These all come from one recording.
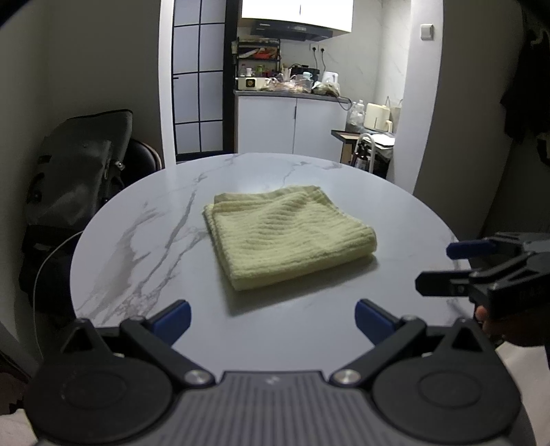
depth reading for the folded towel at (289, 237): 11.1 inches
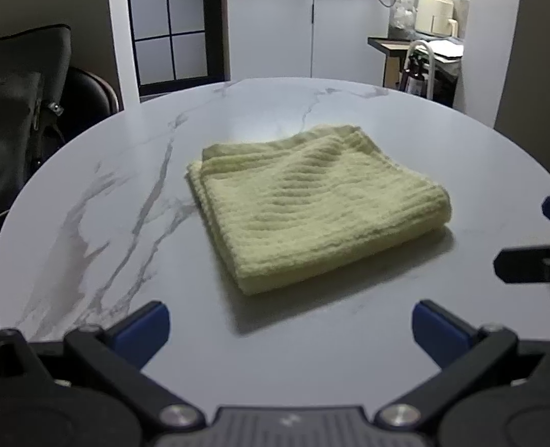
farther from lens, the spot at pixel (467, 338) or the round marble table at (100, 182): the round marble table at (100, 182)
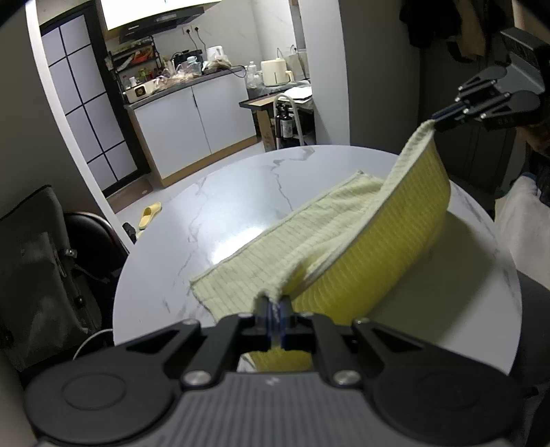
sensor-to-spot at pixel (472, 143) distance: 49.4 inches
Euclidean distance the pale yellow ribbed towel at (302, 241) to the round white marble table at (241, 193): 6.6 inches
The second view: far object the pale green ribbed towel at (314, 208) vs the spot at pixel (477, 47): the spot at pixel (477, 47)
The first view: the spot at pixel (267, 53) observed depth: 75.3 inches
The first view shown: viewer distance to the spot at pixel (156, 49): 23.6 inches
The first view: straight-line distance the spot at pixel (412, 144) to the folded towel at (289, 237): 46.1 inches
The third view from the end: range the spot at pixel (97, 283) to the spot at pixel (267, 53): 97.9 inches
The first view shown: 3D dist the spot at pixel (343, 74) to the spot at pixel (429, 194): 71.8 inches
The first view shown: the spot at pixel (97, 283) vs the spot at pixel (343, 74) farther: the spot at pixel (343, 74)
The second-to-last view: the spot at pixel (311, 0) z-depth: 72.0 inches
